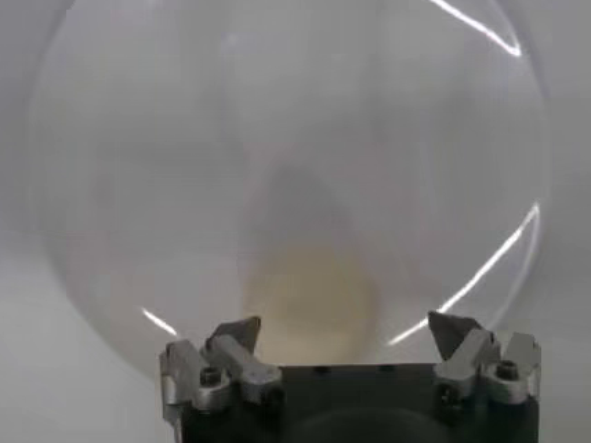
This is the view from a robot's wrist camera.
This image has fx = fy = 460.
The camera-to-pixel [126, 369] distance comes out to 29.9 centimetres.
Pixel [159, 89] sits 29.6 centimetres from the camera.
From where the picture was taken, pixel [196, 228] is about 29.6 centimetres away.
